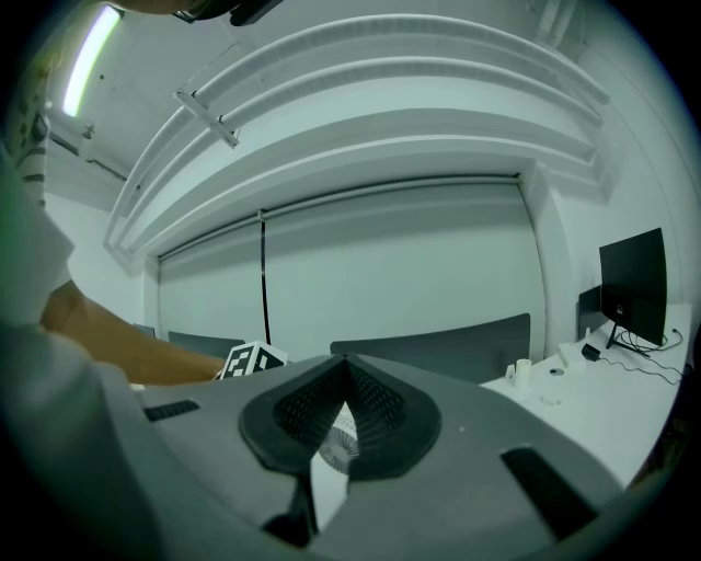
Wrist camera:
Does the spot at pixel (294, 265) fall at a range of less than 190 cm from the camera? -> Yes.
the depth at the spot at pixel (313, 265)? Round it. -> 91 cm.
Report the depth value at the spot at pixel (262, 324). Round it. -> 93 cm.
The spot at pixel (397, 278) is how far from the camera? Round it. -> 82 cm.
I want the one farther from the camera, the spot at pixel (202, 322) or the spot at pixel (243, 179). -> The spot at pixel (202, 322).
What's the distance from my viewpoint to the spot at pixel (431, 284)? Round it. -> 78 cm.
